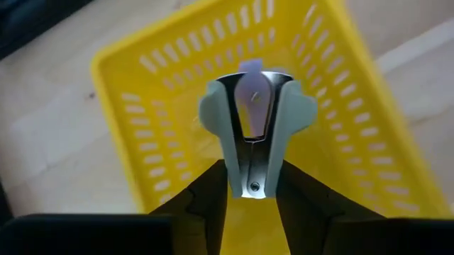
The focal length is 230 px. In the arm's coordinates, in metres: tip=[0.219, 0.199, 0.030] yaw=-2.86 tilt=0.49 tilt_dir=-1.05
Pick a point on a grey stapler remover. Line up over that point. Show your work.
Grey stapler remover: at (228, 134)
Where the gripper would land: (250, 169)
Error right in the picture: about -0.008 m
Error up in the picture: about 0.015 m
Picture right, in the arm's axes = (cos(yaw), sin(yaw)) = (cos(-2.86), sin(-2.86)) = (-0.961, -0.278)
Picture up, in the arm's axes = (-sin(yaw), cos(yaw)) = (0.278, -0.961)
Move = error right * picture right + error up * picture up = -0.008 * (-0.961, -0.278) + 0.015 * (0.278, -0.961) = (0.012, -0.012) m
Target = tip + move = (0.219, 0.199) + (0.012, -0.012) = (0.231, 0.187) m
Length of the move = sqrt(0.012^2 + (-0.012)^2) = 0.017 m
Lined up already (within 0.02 m)? 0.017 < 0.02, so yes
